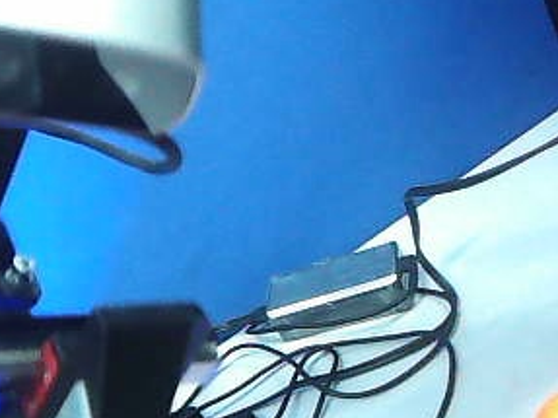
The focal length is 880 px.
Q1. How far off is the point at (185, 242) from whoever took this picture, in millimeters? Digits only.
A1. 701

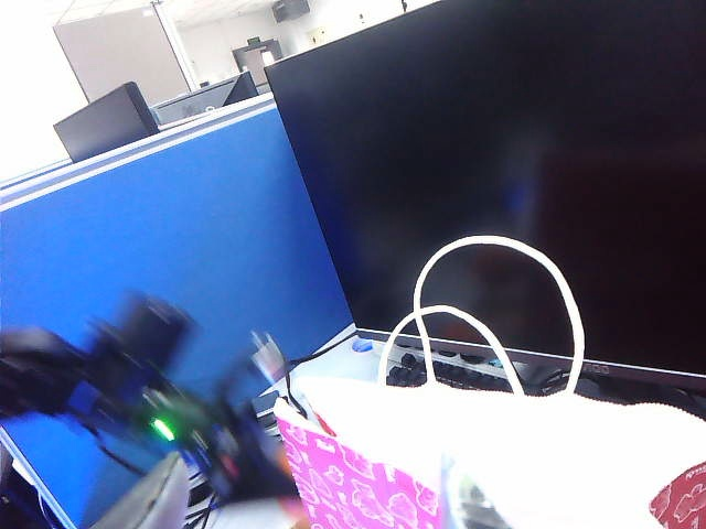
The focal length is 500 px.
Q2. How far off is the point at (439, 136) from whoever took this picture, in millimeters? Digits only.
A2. 464

